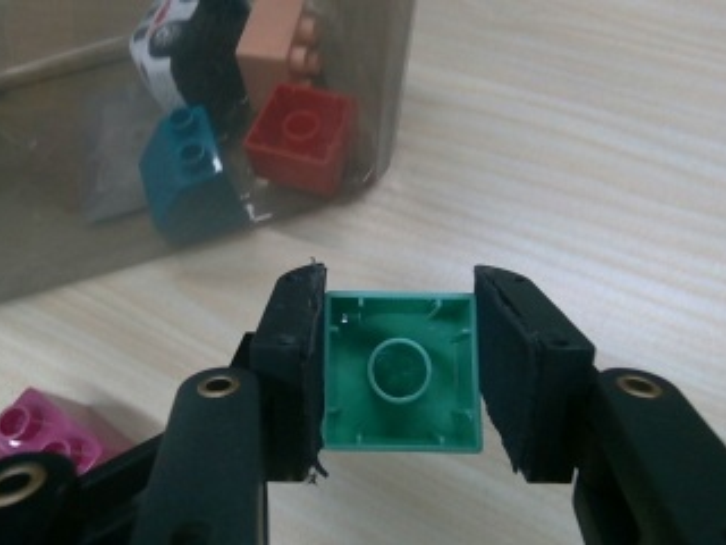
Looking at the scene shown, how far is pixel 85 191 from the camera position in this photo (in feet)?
0.66

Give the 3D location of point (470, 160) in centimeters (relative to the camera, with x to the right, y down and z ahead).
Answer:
(4.3, -4.5, 19.9)

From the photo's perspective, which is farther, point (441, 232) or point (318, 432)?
point (441, 232)

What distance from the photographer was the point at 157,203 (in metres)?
0.17

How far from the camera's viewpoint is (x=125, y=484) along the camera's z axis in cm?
6.3

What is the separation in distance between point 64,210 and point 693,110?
0.26 m

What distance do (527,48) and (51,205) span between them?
0.22 metres

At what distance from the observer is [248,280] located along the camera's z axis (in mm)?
181

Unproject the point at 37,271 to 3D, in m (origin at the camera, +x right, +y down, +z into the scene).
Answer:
(-0.124, 0.000, 0.186)

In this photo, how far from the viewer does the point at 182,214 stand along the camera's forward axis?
17.0cm

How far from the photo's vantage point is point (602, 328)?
0.546ft

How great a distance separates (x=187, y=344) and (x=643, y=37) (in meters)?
0.24

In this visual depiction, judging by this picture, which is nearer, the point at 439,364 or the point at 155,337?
the point at 439,364

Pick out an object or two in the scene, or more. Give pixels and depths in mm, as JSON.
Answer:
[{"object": "green square toy brick", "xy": [400, 371], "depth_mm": 97}]

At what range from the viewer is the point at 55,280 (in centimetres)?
18.4

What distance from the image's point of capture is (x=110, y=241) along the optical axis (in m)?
0.19

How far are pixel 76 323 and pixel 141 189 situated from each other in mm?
58

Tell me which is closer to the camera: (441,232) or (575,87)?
(441,232)
